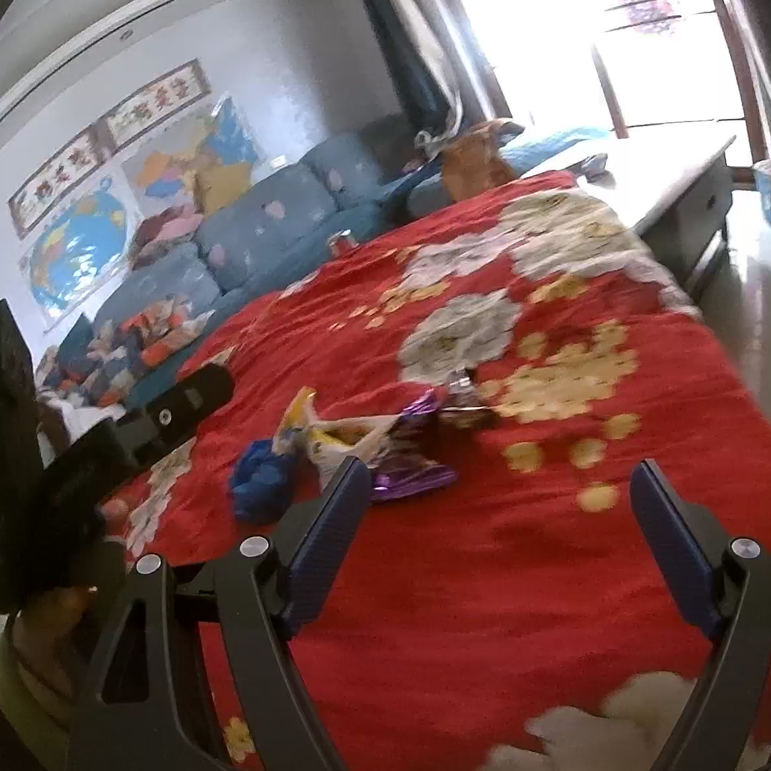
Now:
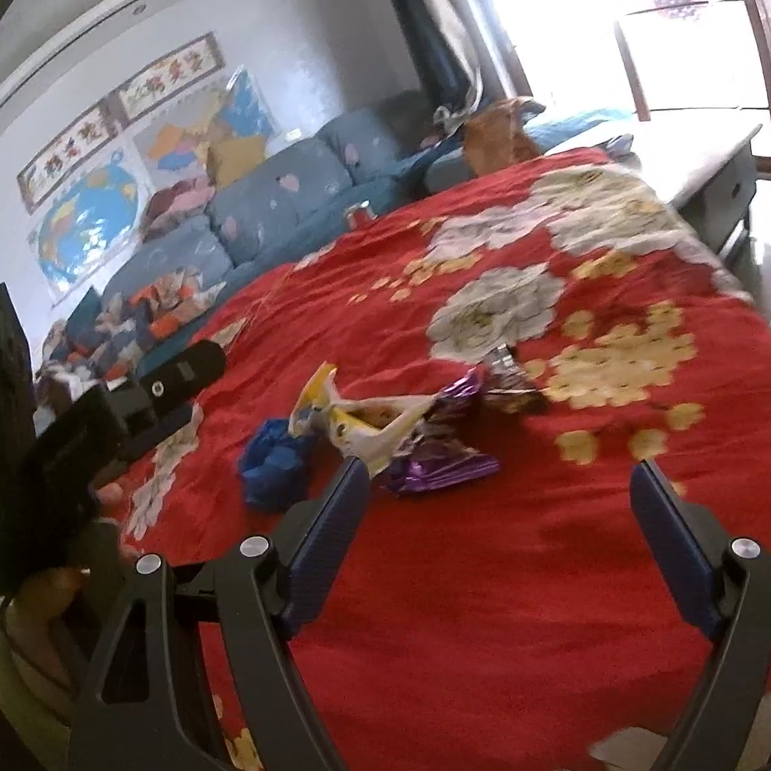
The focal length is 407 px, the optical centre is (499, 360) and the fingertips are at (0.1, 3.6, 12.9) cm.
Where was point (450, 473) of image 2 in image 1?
[412, 483]
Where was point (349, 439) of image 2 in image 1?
[325, 455]
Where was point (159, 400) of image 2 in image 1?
[166, 428]
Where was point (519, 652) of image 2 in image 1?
[470, 640]
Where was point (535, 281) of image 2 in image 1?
[495, 306]
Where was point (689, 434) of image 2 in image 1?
[626, 442]
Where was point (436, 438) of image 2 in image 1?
[400, 452]
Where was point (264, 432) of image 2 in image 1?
[251, 452]
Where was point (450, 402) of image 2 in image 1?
[410, 420]
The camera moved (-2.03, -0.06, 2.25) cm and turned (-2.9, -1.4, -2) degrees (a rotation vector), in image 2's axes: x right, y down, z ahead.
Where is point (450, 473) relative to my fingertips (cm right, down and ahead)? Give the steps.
Same point in image 1: (412, 483)
Lens distortion: too large to triangulate
Depth by eye ≈ 19.4 cm
Right of the camera = (x - centre x) × depth / focal length = (450 - 499) × 19.4 / 407 = -2.3 cm
Down from the camera = (y - centre y) × depth / focal length = (473 - 360) × 19.4 / 407 = 5.4 cm
From the fingertips = (right, down, depth) - fingertips = (-2.3, 5.4, 19.4) - (0.1, 3.6, 12.9) = (-2.4, 1.8, 6.5) cm
Would closing now pinch that exact spot? no
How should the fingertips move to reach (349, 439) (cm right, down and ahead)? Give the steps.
Same point in image 1: (325, 455)
Lens distortion: too large to triangulate
Depth by eye ≈ 20.5 cm
Right of the camera ≈ -8.1 cm
Down from the camera ≈ 4.2 cm
From the fingertips = (right, down, depth) - fingertips = (-8.1, 4.2, 20.5) - (0.1, 3.6, 12.9) = (-8.2, 0.6, 7.6) cm
Would closing now pinch that exact spot? no
